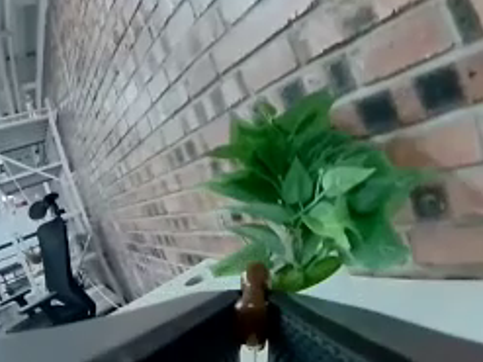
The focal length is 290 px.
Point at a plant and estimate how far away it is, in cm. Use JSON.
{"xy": [319, 194], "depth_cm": 26.5}
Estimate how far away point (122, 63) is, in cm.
84.7
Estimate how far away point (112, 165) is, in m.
1.22
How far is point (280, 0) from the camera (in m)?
0.38
